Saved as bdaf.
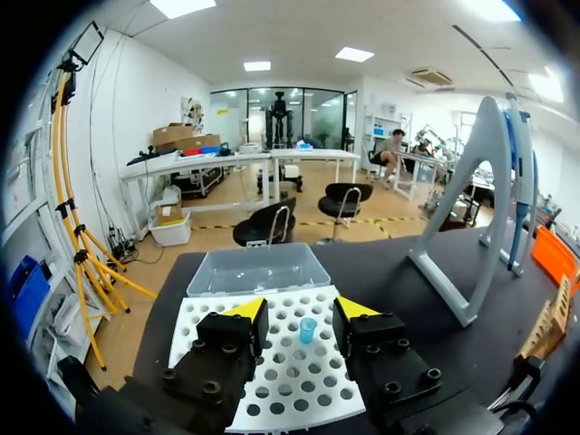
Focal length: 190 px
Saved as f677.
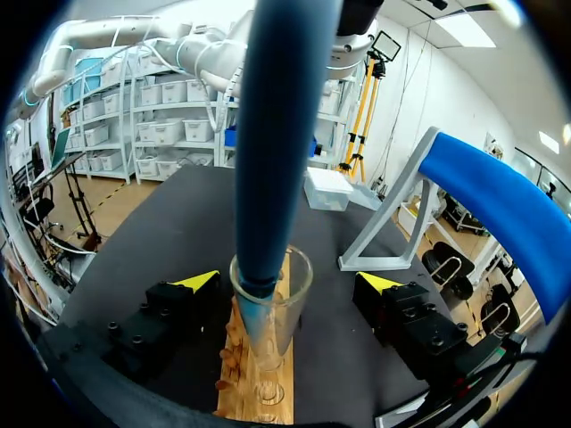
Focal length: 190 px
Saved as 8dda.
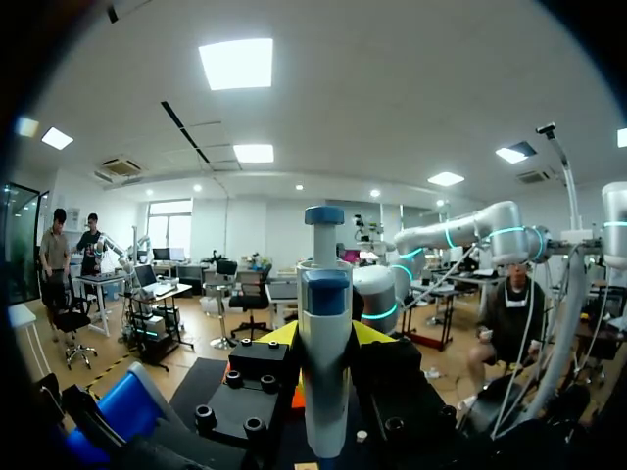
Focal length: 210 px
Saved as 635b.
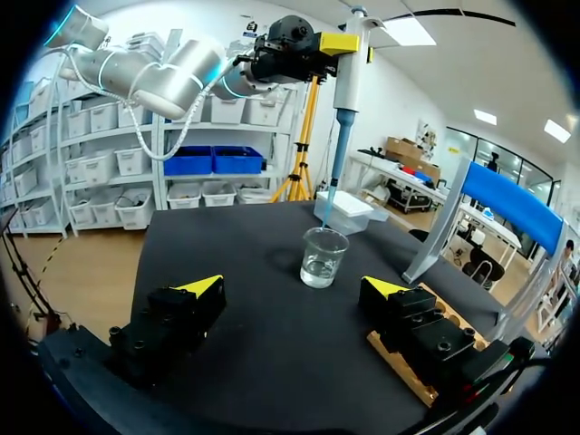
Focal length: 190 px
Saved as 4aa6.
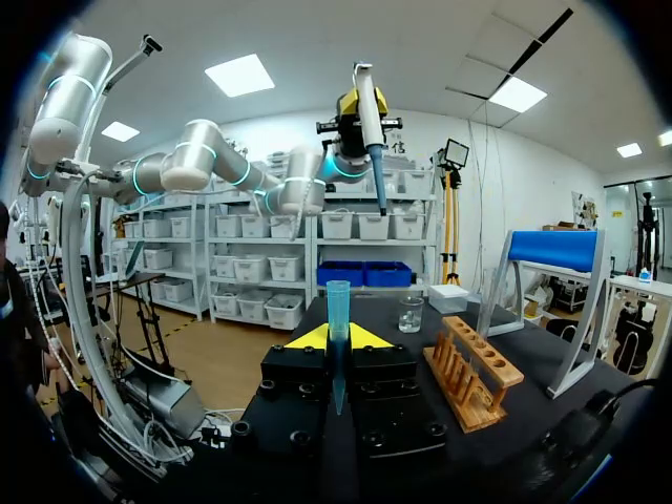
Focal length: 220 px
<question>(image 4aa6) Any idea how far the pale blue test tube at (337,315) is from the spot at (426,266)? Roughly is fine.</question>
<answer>8 ft</answer>
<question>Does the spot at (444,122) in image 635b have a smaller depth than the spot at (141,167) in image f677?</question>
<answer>no</answer>
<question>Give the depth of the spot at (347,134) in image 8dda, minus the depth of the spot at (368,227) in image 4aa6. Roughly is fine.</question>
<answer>2 ft</answer>
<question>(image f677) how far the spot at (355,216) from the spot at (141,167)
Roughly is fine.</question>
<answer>8 ft</answer>
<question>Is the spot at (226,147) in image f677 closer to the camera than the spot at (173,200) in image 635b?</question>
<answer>no</answer>
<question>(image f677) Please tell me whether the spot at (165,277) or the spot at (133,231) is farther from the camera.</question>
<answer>the spot at (133,231)</answer>
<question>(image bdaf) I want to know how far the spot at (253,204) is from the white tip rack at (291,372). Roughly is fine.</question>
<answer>6 ft</answer>
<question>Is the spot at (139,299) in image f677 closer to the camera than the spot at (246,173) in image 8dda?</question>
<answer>yes</answer>
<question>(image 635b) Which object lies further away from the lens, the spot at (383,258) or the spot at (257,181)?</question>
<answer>the spot at (257,181)</answer>
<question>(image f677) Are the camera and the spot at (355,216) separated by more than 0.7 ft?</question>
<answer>yes</answer>
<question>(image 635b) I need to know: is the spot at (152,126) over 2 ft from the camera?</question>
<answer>yes</answer>
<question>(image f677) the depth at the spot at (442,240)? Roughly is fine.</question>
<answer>6 ft</answer>
